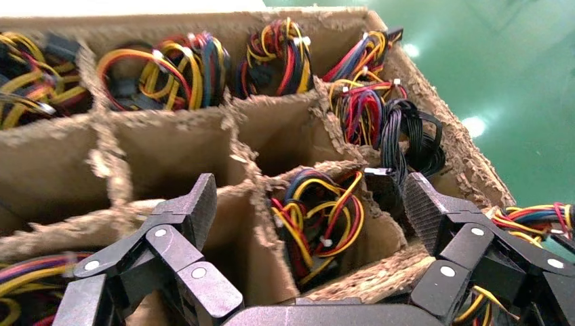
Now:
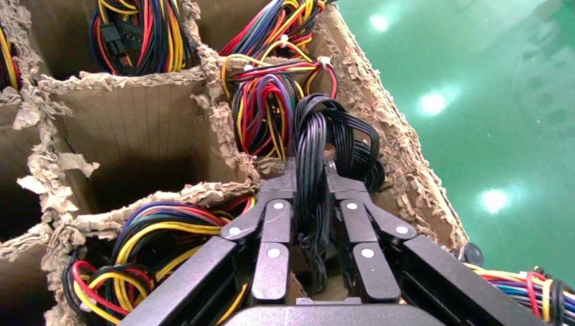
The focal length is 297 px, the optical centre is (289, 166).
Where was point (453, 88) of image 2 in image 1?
[495, 108]
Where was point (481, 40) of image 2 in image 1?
[521, 59]
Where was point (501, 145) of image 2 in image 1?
[554, 163]
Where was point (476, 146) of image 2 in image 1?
[525, 165]
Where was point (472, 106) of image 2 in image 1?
[517, 125]
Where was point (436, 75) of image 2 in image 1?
[475, 96]
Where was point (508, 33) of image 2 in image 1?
[551, 50]
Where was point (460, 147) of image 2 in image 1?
[508, 167]
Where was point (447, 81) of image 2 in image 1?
[488, 102]
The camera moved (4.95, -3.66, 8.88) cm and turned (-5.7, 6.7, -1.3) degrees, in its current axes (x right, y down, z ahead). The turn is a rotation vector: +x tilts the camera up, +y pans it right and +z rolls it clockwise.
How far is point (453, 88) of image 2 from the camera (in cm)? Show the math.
In image 1: (495, 108)
Lens distortion: small
Corrected for the turn = (495, 108) rotated by (5.7, -6.7, 1.3) degrees = (453, 86)
Disparity in y = 86 − 88 = -2 px, too small to triangulate
Estimated depth ≈ 213.0 cm
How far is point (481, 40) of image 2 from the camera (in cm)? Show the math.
In image 1: (521, 59)
Lens distortion: small
Corrected for the turn = (521, 59) rotated by (5.7, -6.7, 1.3) degrees = (480, 39)
Disparity in x = 480 − 481 = -1 px, too small to triangulate
Estimated depth ≈ 251.8 cm
